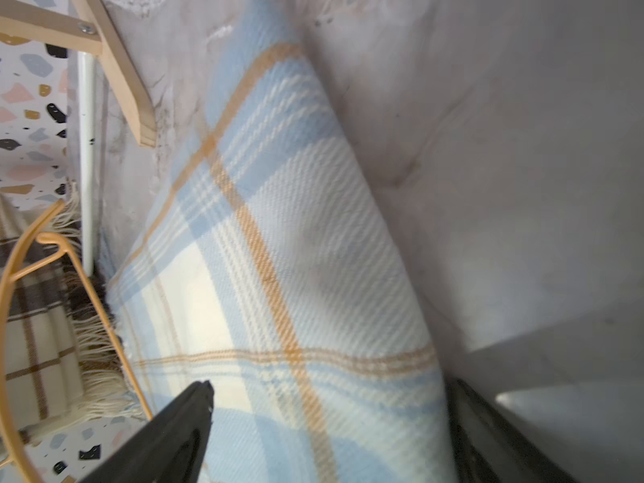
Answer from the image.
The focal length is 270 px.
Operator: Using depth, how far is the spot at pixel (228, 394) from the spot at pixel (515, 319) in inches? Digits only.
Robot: 7.1
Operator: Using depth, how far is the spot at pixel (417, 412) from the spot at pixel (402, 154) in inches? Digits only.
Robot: 3.0
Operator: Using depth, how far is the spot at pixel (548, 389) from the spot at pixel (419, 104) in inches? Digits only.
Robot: 3.3
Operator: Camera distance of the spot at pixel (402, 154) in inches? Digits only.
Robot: 3.5
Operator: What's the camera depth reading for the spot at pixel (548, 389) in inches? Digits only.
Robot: 2.9
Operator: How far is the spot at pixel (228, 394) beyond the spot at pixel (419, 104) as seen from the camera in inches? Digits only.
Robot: 4.2
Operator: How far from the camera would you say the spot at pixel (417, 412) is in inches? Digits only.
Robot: 3.4
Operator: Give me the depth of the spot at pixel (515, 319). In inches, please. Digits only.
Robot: 2.9
